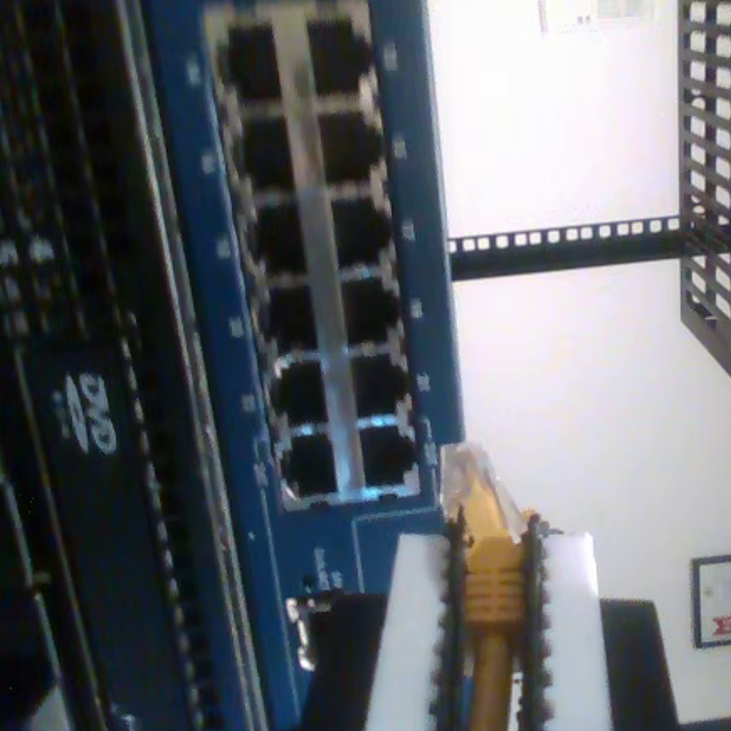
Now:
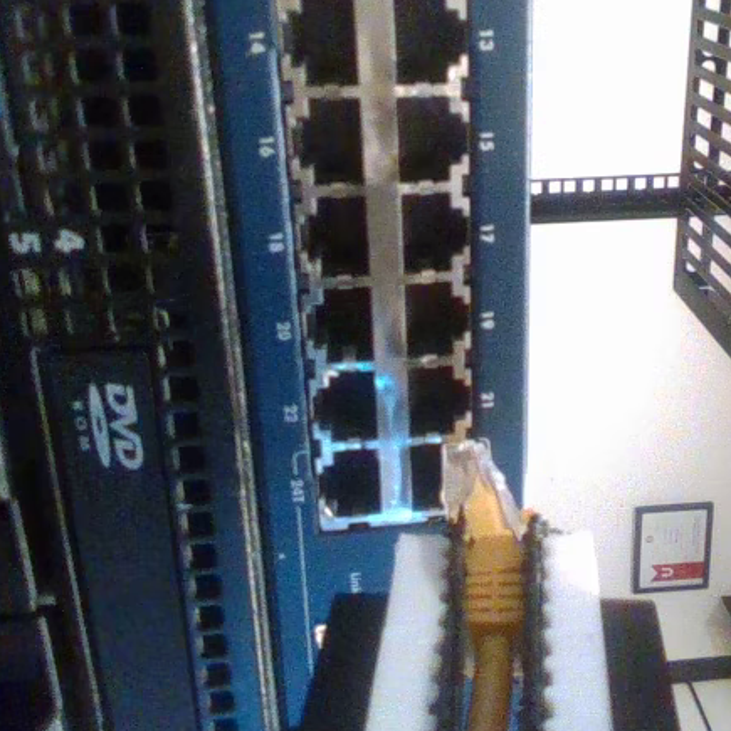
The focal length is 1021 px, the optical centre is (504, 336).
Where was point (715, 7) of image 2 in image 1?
[700, 48]
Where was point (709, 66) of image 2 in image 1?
[699, 104]
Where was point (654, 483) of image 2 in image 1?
[709, 534]
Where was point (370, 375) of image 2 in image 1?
[316, 365]
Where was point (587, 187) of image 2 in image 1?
[603, 232]
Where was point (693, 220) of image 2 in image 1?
[697, 256]
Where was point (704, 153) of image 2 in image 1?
[701, 189]
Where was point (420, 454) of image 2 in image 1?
[368, 435]
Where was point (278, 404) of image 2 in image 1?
[237, 394]
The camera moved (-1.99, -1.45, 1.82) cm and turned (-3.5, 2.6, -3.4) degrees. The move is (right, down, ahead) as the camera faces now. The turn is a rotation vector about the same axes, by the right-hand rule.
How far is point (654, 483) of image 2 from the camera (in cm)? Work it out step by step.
Same point in image 1: (709, 534)
Lens distortion: small
With the camera's turn undone = (709, 534) rotated by (3.5, -2.6, 3.4) degrees = (649, 479)
Disparity in x = 649 - 654 = -5 px, too small to triangulate
Estimated depth ~ 418.4 cm
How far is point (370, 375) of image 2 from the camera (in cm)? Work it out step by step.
Same point in image 1: (316, 365)
Lens distortion: small
With the camera's turn undone = (316, 365) rotated by (3.5, -2.6, 3.4) degrees = (268, 290)
Disparity in x = 268 - 370 = -102 px
Pixels from centre = 268 - 504 = -236 px
Depth = (focal length * move right - pixels from centre * move ahead) / disparity = (1021 * (-1.99) - (-236) * 1.82) / (-102) = (-2031.79 - (-429.52)) / (-102) = -1602.27 / (-102) = 15.7 cm
